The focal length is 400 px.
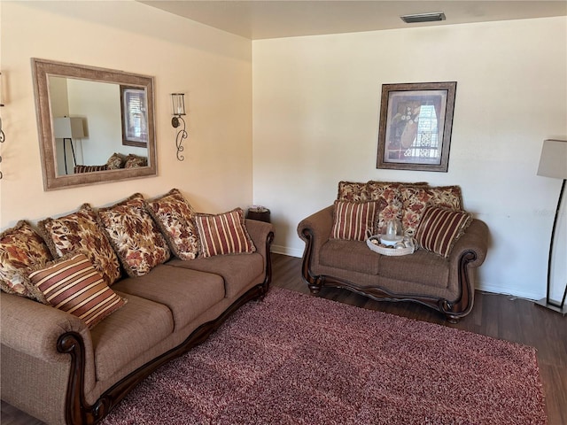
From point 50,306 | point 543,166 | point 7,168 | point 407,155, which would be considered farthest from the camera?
point 407,155

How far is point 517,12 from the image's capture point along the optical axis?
3203 millimetres

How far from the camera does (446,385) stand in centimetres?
239

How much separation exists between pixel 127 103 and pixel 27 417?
220 centimetres

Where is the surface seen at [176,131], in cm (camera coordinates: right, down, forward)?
(-97, -74, 364)

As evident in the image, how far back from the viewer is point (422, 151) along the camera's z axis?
3.94 meters

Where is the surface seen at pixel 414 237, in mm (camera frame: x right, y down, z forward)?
(1194, 231, 3645)

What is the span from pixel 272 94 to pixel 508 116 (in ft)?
7.93

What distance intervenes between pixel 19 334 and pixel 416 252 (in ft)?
9.34

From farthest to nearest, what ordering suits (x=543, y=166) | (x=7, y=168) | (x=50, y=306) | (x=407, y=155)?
(x=407, y=155) > (x=543, y=166) > (x=7, y=168) > (x=50, y=306)

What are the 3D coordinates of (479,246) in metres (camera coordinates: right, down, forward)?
(1.47, 0.26, 3.00)

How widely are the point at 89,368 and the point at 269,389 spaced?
99cm

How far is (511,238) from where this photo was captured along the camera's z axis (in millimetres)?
3721

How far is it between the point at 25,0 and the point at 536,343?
407cm

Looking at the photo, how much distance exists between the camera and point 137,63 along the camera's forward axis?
3156 millimetres

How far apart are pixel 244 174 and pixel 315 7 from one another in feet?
6.80

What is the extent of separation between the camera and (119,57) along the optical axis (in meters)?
3.00

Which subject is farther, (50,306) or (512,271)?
(512,271)

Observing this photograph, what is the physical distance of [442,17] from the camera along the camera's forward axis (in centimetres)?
338

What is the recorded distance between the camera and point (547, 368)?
2594mm

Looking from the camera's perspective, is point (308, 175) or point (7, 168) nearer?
point (7, 168)

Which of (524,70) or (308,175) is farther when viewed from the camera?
(308,175)

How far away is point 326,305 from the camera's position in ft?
11.2
